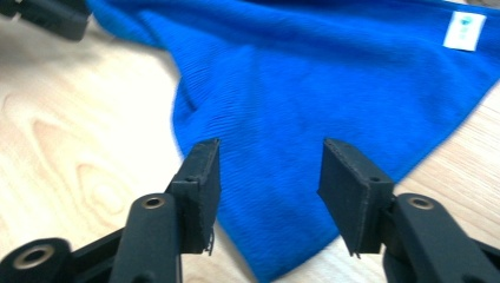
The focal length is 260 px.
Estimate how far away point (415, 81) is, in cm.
18.7
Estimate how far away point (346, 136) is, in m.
0.17
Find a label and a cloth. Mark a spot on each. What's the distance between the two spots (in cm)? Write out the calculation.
Label: pixel (464, 31), depth ≈ 21.0 cm
Cloth: pixel (307, 89), depth ≈ 18.8 cm
Gap across the image ≈ 14.4 cm
Depth gap = 21.0 - 18.8 = 2.2 cm
Distance = sqrt(gap across the image^2 + depth gap^2) = sqrt(14.4^2 + 2.2^2) = 14.6 cm
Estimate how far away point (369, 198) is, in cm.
7.0
